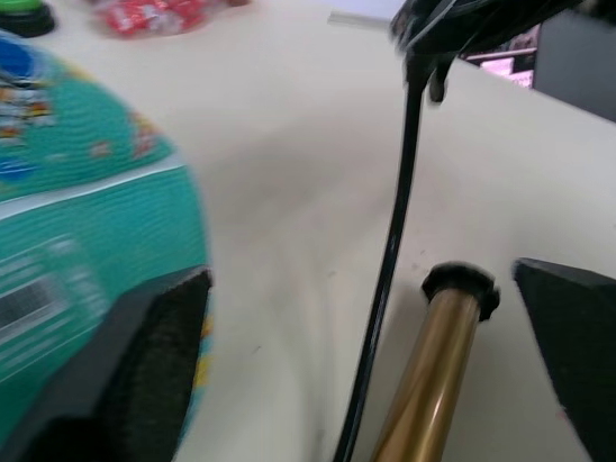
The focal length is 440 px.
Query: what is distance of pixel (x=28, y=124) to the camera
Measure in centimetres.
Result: 13.7 centimetres.
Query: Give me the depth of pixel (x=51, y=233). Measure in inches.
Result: 5.5 inches.
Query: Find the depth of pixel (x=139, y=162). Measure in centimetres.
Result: 16.8 centimetres.
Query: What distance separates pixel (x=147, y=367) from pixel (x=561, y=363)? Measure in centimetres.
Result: 7.4 centimetres.
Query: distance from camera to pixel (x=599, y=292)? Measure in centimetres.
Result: 7.2 centimetres.
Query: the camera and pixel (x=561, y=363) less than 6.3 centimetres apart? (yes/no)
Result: No.
